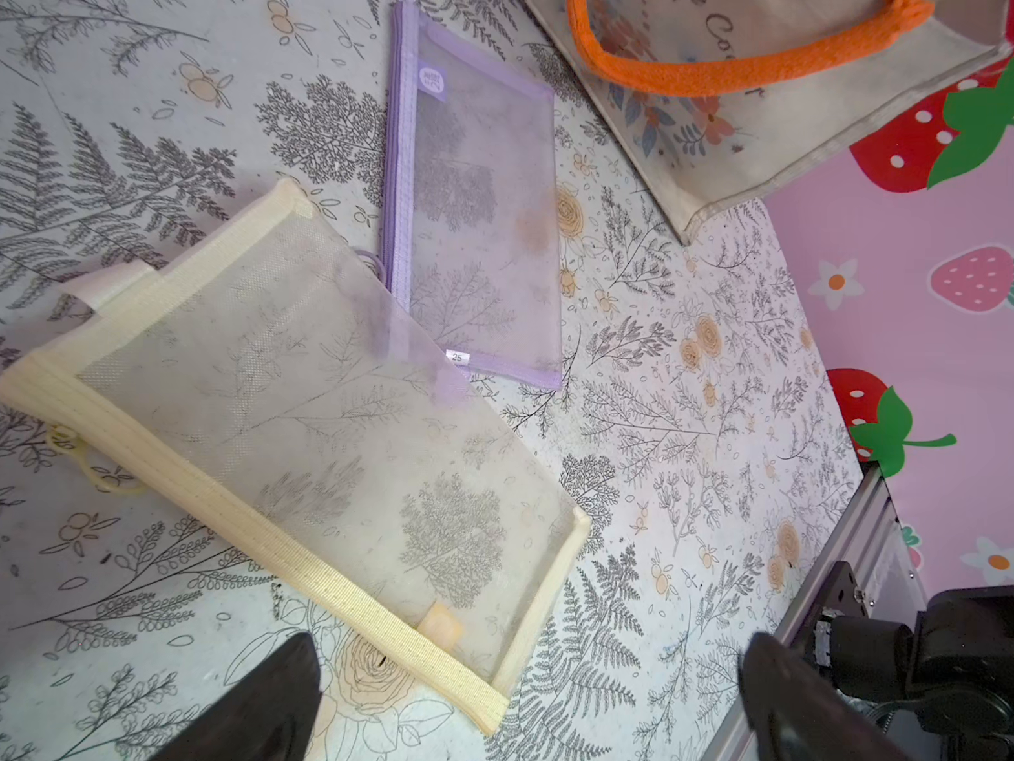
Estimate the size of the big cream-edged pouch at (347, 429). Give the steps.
Real size ≈ 22.5 cm
Opposite edges: (127, 278), (564, 578)
Apparent size = sqrt((564 - 127)^2 + (578 - 278)^2) = 530 px
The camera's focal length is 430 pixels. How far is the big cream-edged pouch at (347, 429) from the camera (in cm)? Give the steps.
Depth = focal length * real size / apparent size = 430 * 22.5 / 530 = 18.3 cm
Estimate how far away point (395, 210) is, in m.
0.23
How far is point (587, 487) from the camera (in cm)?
28.0
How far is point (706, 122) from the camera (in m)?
0.31
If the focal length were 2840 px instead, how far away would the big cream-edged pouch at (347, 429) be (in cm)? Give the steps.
Depth = focal length * real size / apparent size = 2840 * 22.5 / 530 = 120.6 cm
